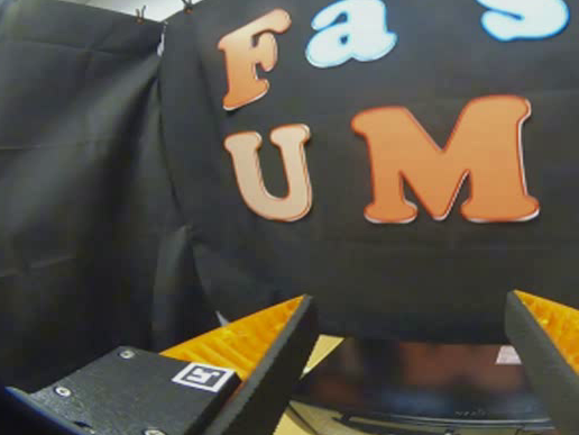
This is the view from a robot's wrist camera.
### Taking depth into account, what's the distance between pixel (x=139, y=151) and pixel (x=573, y=18)? Measure in millimetres. Answer in a sentence.
A straight line from pixel (x=139, y=151) to pixel (x=573, y=18) would be 1314 millimetres long.

### depth from camera for pixel (x=139, y=151)
Measure in millimetres. Answer in a sentence.
Pixel (x=139, y=151) lies at roughly 1192 millimetres from the camera.

### Distance from camera: which is greater, pixel (x=183, y=126) or pixel (x=345, y=61)? Answer in a sentence.
Of pixel (x=183, y=126) and pixel (x=345, y=61), the one sitting further away is pixel (x=183, y=126).

### camera to pixel (x=300, y=197) distance pls
Measure in millimetres. Answer in a sentence.
From the lens, pixel (x=300, y=197) is about 921 millimetres away.

### I'd like the distance from the camera to pixel (x=423, y=273). Measure in millimetres. Answer in a sentence.
From the look of it, pixel (x=423, y=273) is 758 millimetres from the camera.

